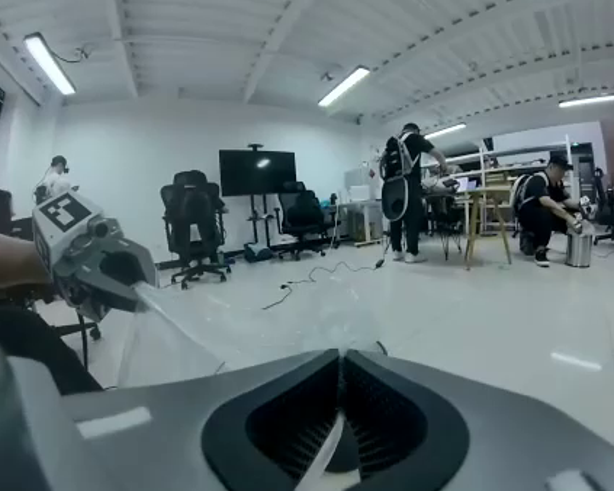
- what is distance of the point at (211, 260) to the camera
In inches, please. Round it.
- It's roughly 112 in from the lens.
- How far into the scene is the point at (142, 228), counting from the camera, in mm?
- I'd say 3069 mm.
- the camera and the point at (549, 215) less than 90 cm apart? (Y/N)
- N.
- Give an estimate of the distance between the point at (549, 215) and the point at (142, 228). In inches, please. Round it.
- I get 202 in.
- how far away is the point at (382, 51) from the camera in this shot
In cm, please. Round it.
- Close to 243 cm.
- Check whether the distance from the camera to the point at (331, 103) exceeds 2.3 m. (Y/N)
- Y.
